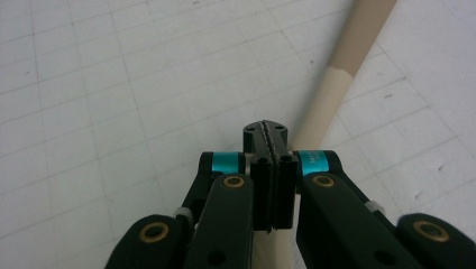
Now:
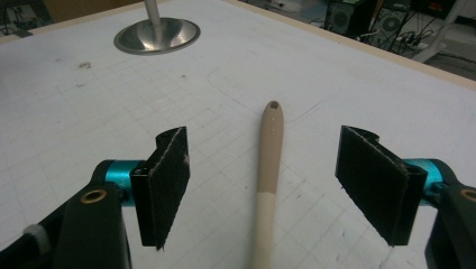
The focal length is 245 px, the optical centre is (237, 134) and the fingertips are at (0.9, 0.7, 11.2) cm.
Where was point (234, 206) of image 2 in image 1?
[286, 79]
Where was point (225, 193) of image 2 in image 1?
[279, 60]
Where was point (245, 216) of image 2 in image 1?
[298, 96]
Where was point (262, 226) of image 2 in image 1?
[318, 109]
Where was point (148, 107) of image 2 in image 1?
out of view
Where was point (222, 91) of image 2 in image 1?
out of view
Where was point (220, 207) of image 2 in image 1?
[268, 75]
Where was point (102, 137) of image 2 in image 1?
out of view
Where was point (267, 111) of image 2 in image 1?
out of view
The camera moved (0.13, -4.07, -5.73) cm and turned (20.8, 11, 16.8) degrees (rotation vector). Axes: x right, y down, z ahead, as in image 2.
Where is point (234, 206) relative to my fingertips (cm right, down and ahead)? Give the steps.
In image 1: (286, 79)
Lens distortion: small
Without the rotation = (286, 79) rotated by (-20.8, -11, -16.8) degrees = (234, 164)
Shift in y = 164 - 206 = -42 px
Pixels from centre = 164 - 134 = 30 px
Depth = (focal length · move down - pixels from centre · move ahead) / shift = (245 · (-4.07) - 30 · (-5.73)) / (-42) = (-997.15 - (-171.9)) / (-42) = -825.25 / (-42) = 19.6 cm
Right of the camera ≈ -0.3 cm
Down from the camera ≈ 5.9 cm
From the fingertips = (right, down, depth) - fingertips = (-0.3, 5.9, 19.6) - (0.9, 0.7, 11.2) = (-1.2, 5.2, 8.4) cm
Between the fingers? no
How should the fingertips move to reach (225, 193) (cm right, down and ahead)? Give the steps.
In image 1: (279, 60)
Lens distortion: small
Without the rotation = (279, 60) rotated by (-20.8, -11, -16.8) degrees = (222, 149)
Shift in y = 149 - 193 = -44 px
Pixels from centre = 149 - 134 = 15 px
Depth = (focal length · move down - pixels from centre · move ahead) / shift = (245 · (-4.07) - 15 · (-5.73)) / (-44) = (-997.15 - (-85.95)) / (-44) = -911.2 / (-44) = 20.7 cm
Right of the camera = (x - centre x) · depth / focal length = (225 - 237) · 20.7 / 245 = -1.0 cm
Down from the camera = (y - centre y) · depth / focal length = (193 - 134) · 20.7 / 245 = 5.0 cm
From the fingertips = (right, down, depth) - fingertips = (-1.0, 5.0, 20.7) - (0.9, 0.7, 11.2) = (-1.9, 4.3, 9.5) cm
Between the fingers? no
